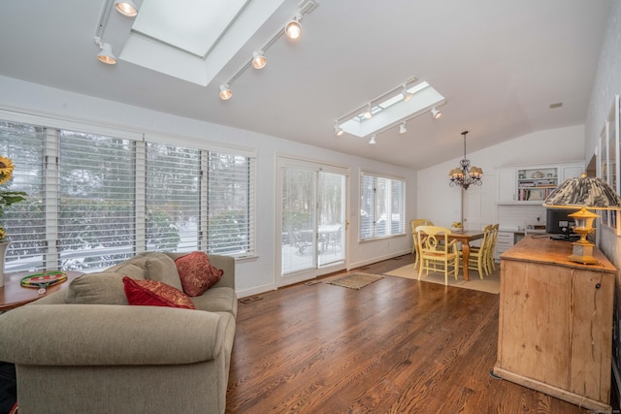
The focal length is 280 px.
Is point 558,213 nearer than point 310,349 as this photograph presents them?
No

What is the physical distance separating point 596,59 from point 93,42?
5.04 meters

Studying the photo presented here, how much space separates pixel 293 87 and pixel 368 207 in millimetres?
3735

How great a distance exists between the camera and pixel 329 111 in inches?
145

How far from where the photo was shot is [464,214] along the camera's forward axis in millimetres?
7219

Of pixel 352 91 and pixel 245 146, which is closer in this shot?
pixel 352 91

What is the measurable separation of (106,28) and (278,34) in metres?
1.23

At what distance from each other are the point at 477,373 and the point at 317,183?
3.43 meters

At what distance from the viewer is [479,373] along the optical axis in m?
2.17

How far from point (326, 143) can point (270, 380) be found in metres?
3.62

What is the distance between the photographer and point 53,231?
2.51 m

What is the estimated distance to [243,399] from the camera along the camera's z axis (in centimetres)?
185

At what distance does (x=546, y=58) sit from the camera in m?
3.16

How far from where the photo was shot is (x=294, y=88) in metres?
3.04

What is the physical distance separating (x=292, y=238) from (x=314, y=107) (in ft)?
6.81

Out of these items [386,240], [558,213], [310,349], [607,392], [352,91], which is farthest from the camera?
[386,240]

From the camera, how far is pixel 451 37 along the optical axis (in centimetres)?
255

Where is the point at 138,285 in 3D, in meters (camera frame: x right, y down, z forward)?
(-1.00, 0.46, 1.64)

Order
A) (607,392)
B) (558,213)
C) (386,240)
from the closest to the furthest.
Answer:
(607,392)
(558,213)
(386,240)

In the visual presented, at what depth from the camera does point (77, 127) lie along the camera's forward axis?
8.60 feet

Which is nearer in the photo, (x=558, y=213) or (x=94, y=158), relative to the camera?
(x=94, y=158)

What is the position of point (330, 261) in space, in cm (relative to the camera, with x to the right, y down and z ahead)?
(37, 102, 529)

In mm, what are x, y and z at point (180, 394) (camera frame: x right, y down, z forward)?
(-609, 881, 1326)
